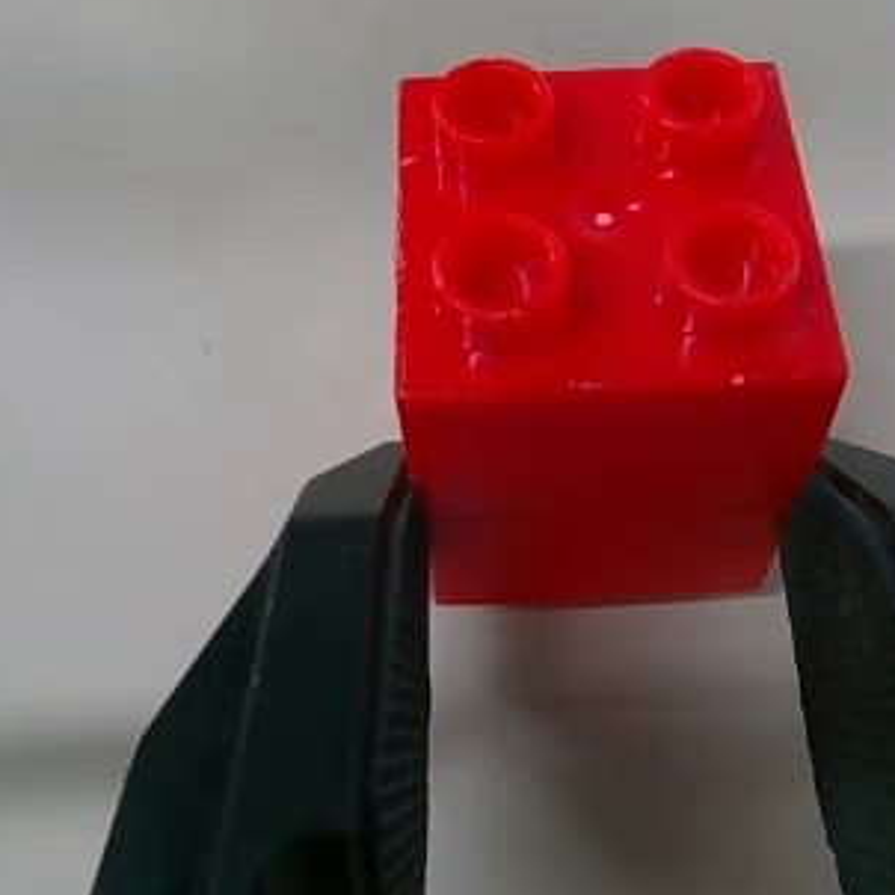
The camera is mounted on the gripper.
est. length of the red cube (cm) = 4
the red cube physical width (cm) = 3
